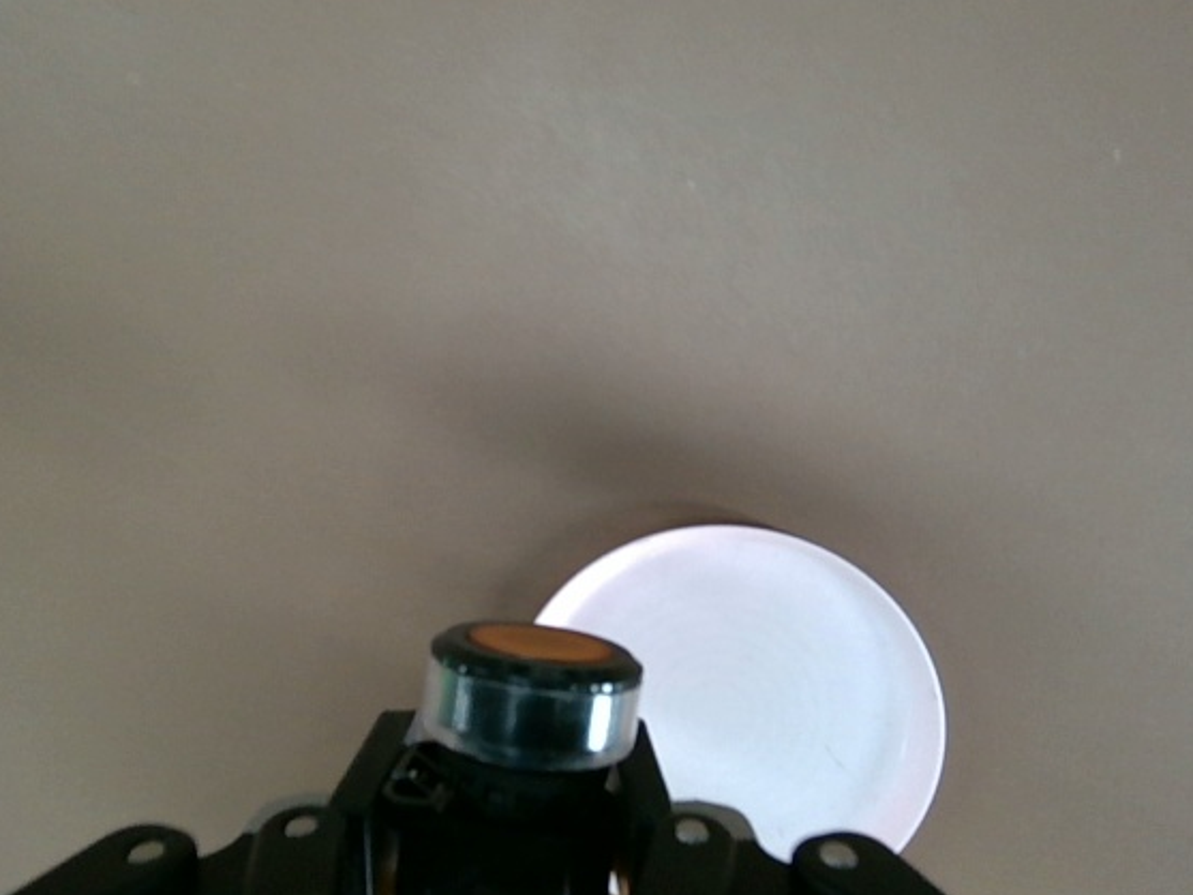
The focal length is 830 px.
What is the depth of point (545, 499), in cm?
36.5
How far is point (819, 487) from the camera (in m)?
0.350
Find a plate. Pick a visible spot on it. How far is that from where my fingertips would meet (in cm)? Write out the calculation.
Where the fingertips would meet: pixel (518, 765), depth ≈ 16.4 cm
Plate: pixel (793, 701), depth ≈ 36.3 cm
Forward = object depth - fingertip depth = 36.3 - 16.4 = 19.9 cm
Right of the fingertips ≈ 10.7 cm
Down from the fingertips ≈ 4.4 cm
Total distance = sqrt(forward^2 + right^2 + down^2) = sqrt(19.9^2 + 10.7^2 + 4.4^2) = 23.0 cm
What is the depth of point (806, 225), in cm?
33.1
